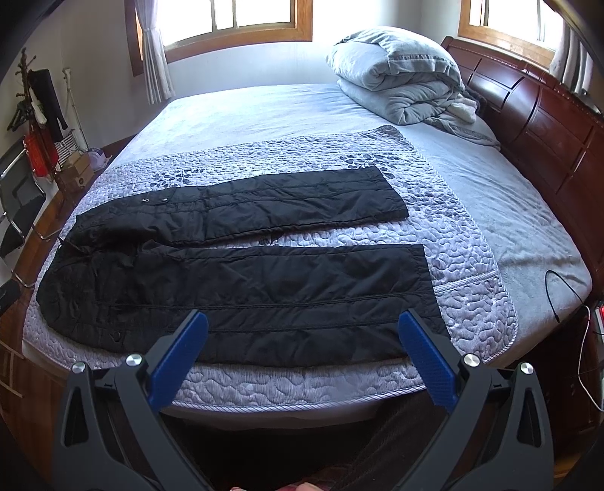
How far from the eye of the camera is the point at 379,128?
0.755 metres

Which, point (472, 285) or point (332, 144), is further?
point (332, 144)

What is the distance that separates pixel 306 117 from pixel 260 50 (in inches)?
50.81

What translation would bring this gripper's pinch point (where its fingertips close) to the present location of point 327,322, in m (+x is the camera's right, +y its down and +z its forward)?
(0.035, 0.074, 0.204)

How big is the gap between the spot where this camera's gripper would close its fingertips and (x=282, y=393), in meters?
0.224

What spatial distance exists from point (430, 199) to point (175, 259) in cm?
59.3

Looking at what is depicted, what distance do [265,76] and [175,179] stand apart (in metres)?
1.649

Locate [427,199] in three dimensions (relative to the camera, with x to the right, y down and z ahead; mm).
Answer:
(312, -123, 519)

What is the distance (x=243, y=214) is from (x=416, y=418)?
0.487m

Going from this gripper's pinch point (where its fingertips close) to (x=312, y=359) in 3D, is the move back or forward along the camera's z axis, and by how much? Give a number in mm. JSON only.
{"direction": "forward", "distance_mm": 169}

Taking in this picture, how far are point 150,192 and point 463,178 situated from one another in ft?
3.097

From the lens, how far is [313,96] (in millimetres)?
1098

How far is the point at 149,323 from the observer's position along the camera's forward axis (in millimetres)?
315

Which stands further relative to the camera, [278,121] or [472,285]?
[278,121]

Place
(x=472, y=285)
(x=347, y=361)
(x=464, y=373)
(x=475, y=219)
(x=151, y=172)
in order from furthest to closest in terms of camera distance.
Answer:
(x=151, y=172)
(x=475, y=219)
(x=472, y=285)
(x=347, y=361)
(x=464, y=373)

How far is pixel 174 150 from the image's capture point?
2.490 feet

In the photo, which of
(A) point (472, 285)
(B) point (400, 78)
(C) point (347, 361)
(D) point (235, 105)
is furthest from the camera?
(D) point (235, 105)

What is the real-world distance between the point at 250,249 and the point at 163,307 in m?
0.190

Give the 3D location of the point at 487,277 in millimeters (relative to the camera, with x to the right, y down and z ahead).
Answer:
(384, 62, 373)

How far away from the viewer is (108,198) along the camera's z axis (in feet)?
1.857

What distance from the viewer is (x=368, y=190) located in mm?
506

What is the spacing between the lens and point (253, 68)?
1.546 m

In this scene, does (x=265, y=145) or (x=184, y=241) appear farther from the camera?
(x=265, y=145)

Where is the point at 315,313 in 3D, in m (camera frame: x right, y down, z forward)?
(0.018, 0.099, 0.343)

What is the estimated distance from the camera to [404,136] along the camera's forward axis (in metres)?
0.708

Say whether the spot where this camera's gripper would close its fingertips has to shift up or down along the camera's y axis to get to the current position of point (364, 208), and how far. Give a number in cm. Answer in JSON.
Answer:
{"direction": "up", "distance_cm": 11.8}

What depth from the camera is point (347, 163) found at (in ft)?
2.068
